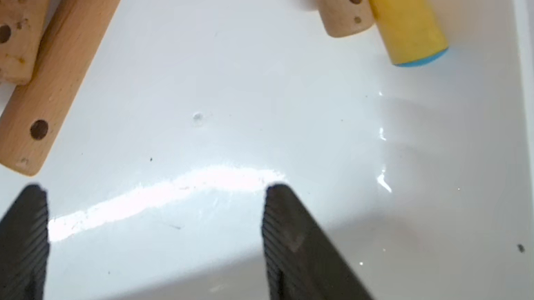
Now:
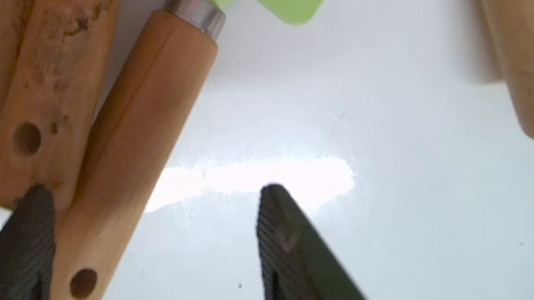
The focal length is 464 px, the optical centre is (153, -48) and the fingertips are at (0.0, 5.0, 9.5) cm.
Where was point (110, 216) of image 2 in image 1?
[55, 88]
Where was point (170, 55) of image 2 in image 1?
out of view
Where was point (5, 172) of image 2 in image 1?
out of view
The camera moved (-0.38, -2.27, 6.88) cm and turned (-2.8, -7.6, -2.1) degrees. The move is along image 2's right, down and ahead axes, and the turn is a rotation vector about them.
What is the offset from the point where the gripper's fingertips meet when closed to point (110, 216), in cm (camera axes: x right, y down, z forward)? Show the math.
Same point in image 1: (55, 88)
Lens distortion: small
Corrected for the turn = (55, 88) rotated by (2.8, 7.6, 2.1) degrees = (114, 59)
Shift in y = 59 - 216 = -157 px
Pixels from centre = 59 - (-48) = 107 px
Depth = (focal length * move down - pixels from centre * move ahead) / shift = (464 * (-2.27) - 107 * 6.88) / (-157) = (-1053.28 - 736.16) / (-157) = -1789.44 / (-157) = 11.4 cm
Right of the camera ≈ -1.1 cm
Down from the camera ≈ 6.1 cm
From the fingertips = (right, down, depth) - fingertips = (-1.1, 6.1, 11.4) - (0.0, 5.0, 9.5) = (-1.1, 1.1, 1.9) cm
Is that point where the fingertips would close? maybe
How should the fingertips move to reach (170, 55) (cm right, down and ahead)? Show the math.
Same point in image 1: out of view, so can't triangulate
Depth ≈ 12.4 cm
Right of the camera ≈ 0.4 cm
Down from the camera ≈ 2.6 cm
From the fingertips = (right, down, depth) - fingertips = (0.4, 2.6, 12.4) - (0.0, 5.0, 9.5) = (0.4, -2.4, 2.9) cm
Is that point where the fingertips would close? no
